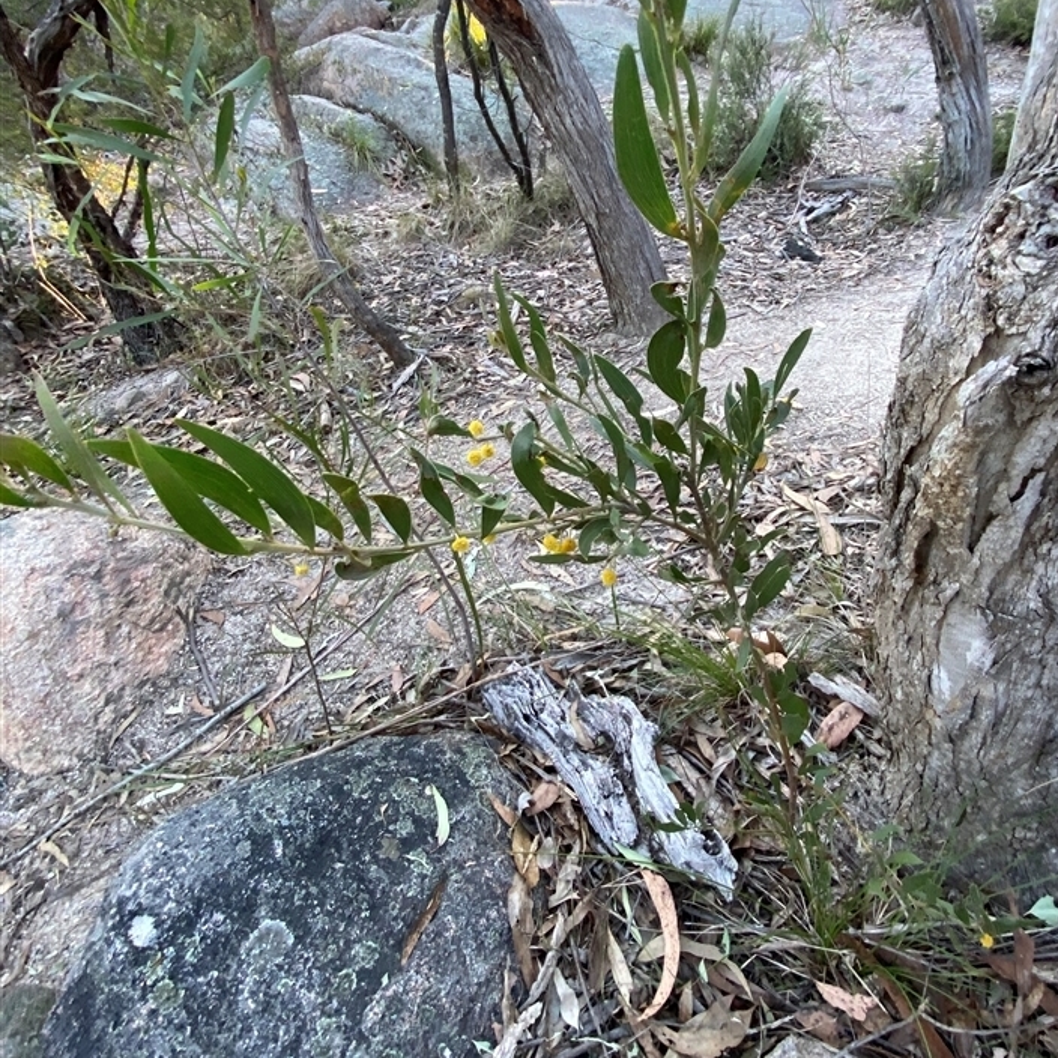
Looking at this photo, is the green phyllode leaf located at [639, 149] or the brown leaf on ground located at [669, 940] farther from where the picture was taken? The brown leaf on ground
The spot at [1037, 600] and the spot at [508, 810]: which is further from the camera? The spot at [508, 810]
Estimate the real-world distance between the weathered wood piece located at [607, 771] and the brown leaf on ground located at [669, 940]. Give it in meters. 0.19 m
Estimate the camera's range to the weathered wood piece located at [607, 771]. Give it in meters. 1.09 m
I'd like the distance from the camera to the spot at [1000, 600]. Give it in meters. 0.90 m
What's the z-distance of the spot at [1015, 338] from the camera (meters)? 0.81 m
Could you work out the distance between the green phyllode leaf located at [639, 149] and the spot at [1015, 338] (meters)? 0.38 m
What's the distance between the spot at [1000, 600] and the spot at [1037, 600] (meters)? 0.03 m
